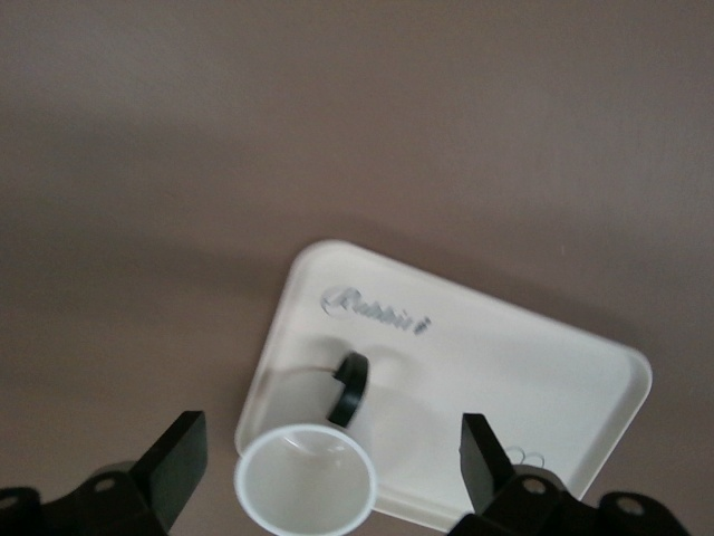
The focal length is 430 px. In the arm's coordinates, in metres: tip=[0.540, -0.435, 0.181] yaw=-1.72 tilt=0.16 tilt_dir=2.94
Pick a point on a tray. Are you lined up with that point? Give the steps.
Tray: at (452, 351)
Where the gripper would land: (349, 295)
Gap right in the picture ≈ 0.083 m
Gap up in the picture ≈ -0.049 m
Picture right, in the arm's axes = (cos(yaw), sin(yaw)) = (cos(-1.72), sin(-1.72)) = (-0.149, -0.989)
Picture up, in the arm's axes = (-sin(yaw), cos(yaw)) = (0.989, -0.149)
Move = gap right · picture right + gap up · picture up = 0.083 · (-0.149, -0.989) + (-0.049) · (0.989, -0.149) = (-0.061, -0.075) m
Goal = tip + move = (0.540, -0.435) + (-0.061, -0.075) = (0.479, -0.510) m
Length of the move = √((-0.061)² + (-0.075)²) = 0.097 m
Lined up (within 0.02 m)? 0.097 ≥ 0.02, so no
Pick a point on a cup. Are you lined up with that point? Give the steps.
Cup: at (306, 475)
Where the gripper would land: (349, 295)
Gap right in the picture ≈ -0.036 m
Gap up in the picture ≈ -0.141 m
Picture right, in the arm's axes = (cos(yaw), sin(yaw)) = (cos(-1.72), sin(-1.72)) = (-0.149, -0.989)
Picture up, in the arm's axes = (-sin(yaw), cos(yaw)) = (0.989, -0.149)
Move = gap right · picture right + gap up · picture up = -0.036 · (-0.149, -0.989) + (-0.141) · (0.989, -0.149) = (-0.134, 0.057) m
Goal = tip + move = (0.540, -0.435) + (-0.134, 0.057) = (0.406, -0.378) m
Length of the move = √((-0.134)² + 0.057²) = 0.146 m
Lined up (within 0.02 m)? 0.146 ≥ 0.02, so no
